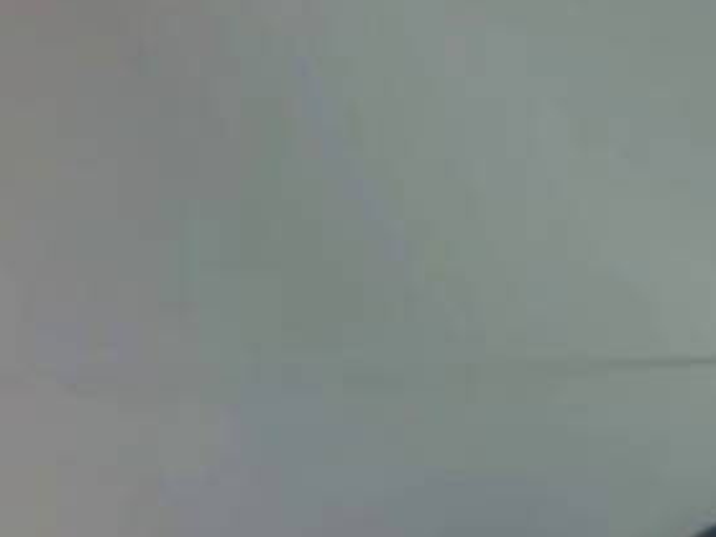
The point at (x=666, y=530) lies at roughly 334 mm from the camera.
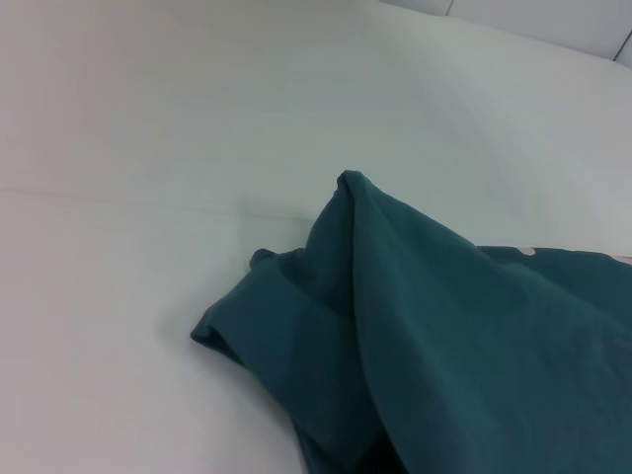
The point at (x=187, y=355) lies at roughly 273 mm from the camera.
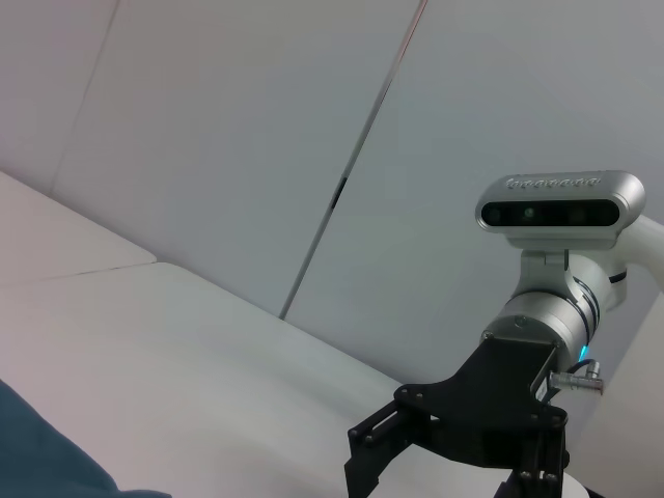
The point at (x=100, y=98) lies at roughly 883 mm from the camera.
